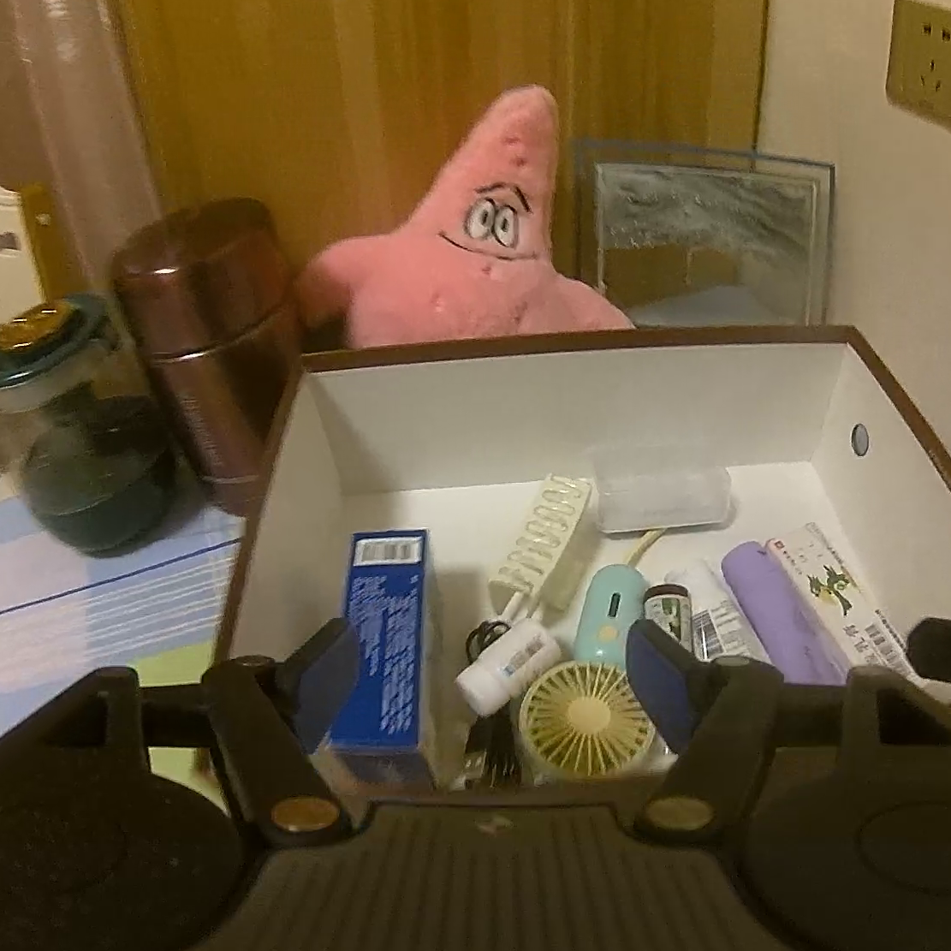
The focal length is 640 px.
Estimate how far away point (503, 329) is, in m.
0.38
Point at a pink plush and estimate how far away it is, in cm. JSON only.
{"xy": [485, 242], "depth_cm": 38.9}
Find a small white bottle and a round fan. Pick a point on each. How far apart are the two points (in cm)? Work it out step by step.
Small white bottle: pixel (507, 670), depth ≈ 28.6 cm
Round fan: pixel (584, 717), depth ≈ 27.7 cm
Offset in the image plane ≈ 4.1 cm
Depth offset = 28.6 - 27.7 = 0.9 cm
Distance = √(offset in the image plane² + depth offset²) = √(4.1² + 0.9²) = 4.2 cm
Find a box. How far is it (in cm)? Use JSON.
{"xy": [930, 465], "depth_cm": 28.1}
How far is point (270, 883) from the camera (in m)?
0.05
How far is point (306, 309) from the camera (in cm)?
41.1
